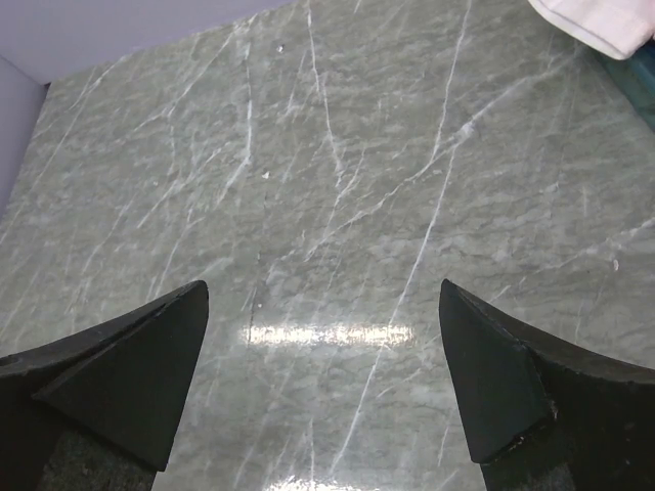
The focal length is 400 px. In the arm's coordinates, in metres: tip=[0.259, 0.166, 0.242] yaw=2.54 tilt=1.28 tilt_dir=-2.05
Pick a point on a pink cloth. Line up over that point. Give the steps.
Pink cloth: pixel (615, 26)
Spot straight below the gripper: (432, 357)
Offset right in the image: about 0.166 m
Offset up in the image: about 0.217 m
Image right, in the arm's axes = (cos(yaw), sin(yaw)) = (cos(2.54), sin(2.54)) = (-0.824, 0.566)
Image up, in the arm's axes = (-sin(yaw), cos(yaw)) = (-0.566, -0.824)
Move = offset right * image right + offset up * image up = 0.166 * (-0.824, 0.566) + 0.217 * (-0.566, -0.824) = (-0.260, -0.085) m
Target = tip + move = (0.259, 0.166) + (-0.260, -0.085) = (-0.001, 0.081) m
Distance to move = sqrt((-0.260)^2 + (-0.085)^2) = 0.274 m
Lined up before moving (within 0.02 m)? 0.274 >= 0.02, so no
